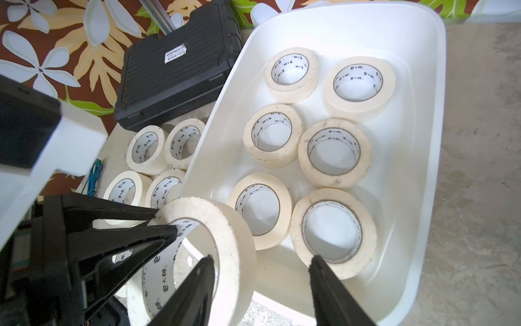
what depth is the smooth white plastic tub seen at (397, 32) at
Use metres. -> 0.320 metres.
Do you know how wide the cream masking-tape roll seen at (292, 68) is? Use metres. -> 0.107 metres.
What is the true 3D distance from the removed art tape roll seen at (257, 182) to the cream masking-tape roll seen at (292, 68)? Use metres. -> 0.277 metres.
